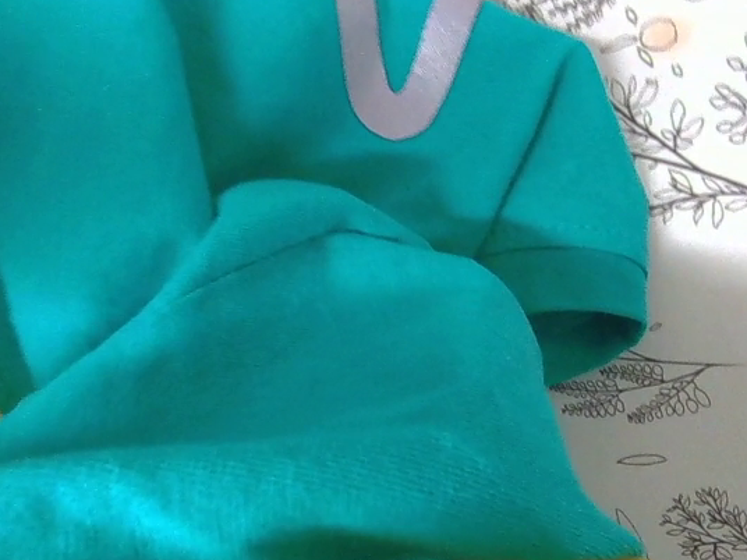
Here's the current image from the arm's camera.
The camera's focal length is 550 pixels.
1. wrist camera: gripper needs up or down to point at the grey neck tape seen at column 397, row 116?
up
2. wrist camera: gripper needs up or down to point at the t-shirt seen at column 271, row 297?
up
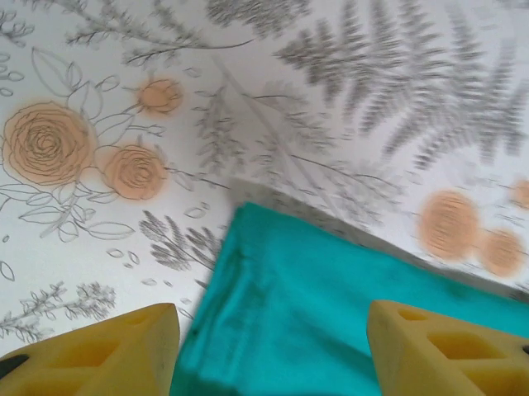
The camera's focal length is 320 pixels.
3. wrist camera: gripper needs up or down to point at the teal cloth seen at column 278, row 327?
down
